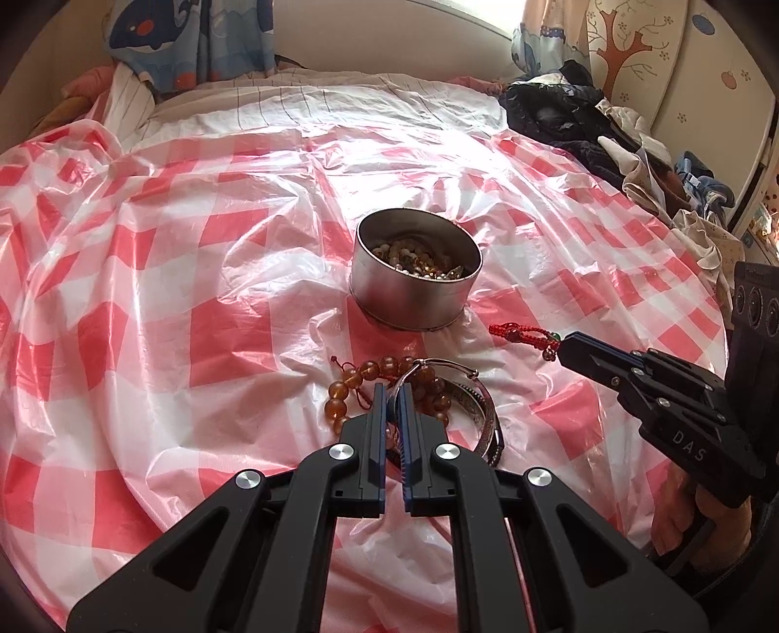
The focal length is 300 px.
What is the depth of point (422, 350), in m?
0.216
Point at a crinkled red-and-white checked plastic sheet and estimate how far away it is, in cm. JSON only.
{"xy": [194, 291], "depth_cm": 17.6}
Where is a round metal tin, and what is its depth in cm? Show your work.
Location: (414, 291)
Edge pixels: (352, 261), (476, 279)
Size in the image = √((476 - 352)² + (279 - 261)²) = 125 px
Physical size ≈ 8.9 cm
Distance from the camera = focal length × physical size / size in the image = 300 × 8.9 / 125 = 21.4 cm
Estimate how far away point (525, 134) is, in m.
0.694
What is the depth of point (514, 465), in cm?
15.0
